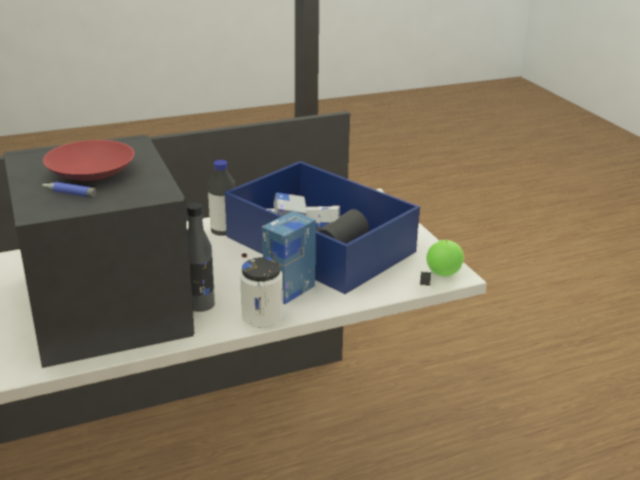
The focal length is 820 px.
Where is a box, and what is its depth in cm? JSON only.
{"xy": [292, 252], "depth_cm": 169.9}
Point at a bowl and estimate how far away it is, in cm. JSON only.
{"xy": [89, 159], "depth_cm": 163.7}
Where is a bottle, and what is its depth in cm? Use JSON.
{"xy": [200, 260], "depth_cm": 165.4}
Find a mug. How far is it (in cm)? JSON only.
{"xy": [347, 227], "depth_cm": 185.6}
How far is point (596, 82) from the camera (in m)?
4.96
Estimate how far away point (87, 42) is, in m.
4.52
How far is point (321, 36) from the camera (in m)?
5.01
